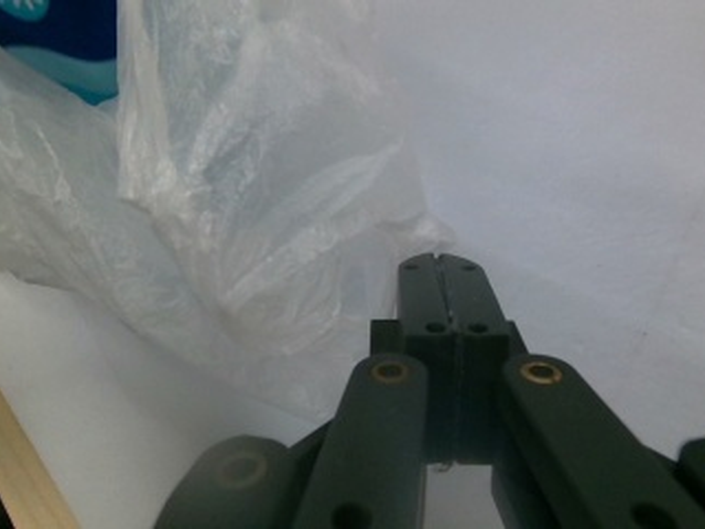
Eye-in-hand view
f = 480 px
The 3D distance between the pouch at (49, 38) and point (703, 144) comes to 20.2 centimetres.
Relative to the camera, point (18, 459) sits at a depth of 17.0 centimetres.
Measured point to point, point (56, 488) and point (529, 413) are 16.3 centimetres apart.
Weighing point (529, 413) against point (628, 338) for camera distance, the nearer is point (529, 413).
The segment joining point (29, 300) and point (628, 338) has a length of 22.6 centimetres.
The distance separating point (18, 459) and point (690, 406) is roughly 20.9 centimetres.
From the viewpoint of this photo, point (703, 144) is 15.9 centimetres away.
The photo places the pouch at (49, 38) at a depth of 12.3 centimetres.
